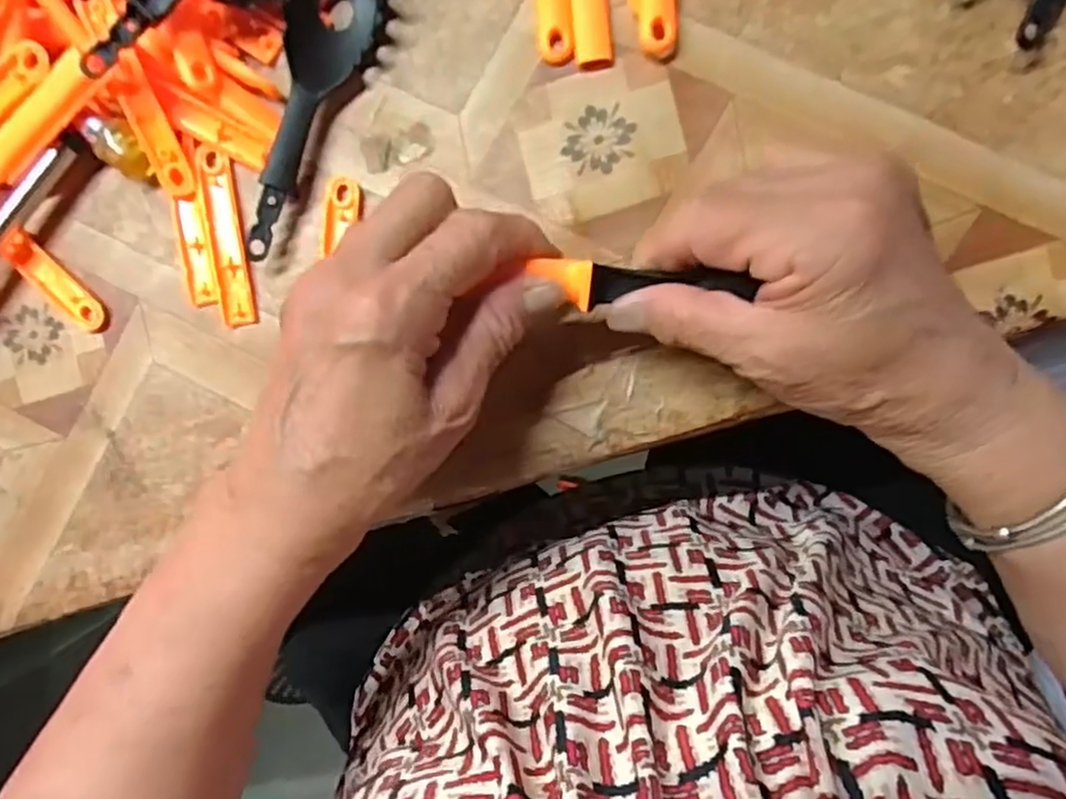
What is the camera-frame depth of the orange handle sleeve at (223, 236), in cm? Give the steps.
Edge pixels: (210, 147), (243, 327)
Actual size parallel to the image plane ≈ 7.9 cm
Size in pixels = sqrt((243 - 210)^2 + (327 - 147)^2) = 183 px
Focal length ≈ 720 px
Depth = focal length * actual size / size in pixels = 720 * 7.9 / 183 = 31.1 cm
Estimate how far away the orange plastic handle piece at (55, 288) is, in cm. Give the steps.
Edge pixels: (6, 238), (105, 330)
Actual size parallel to the image plane ≈ 6.1 cm
Size in pixels = sqrt((105 - 6)^2 + (330 - 238)^2) = 135 px
Depth = focal length * actual size / size in pixels = 720 * 6.1 / 135 = 32.5 cm
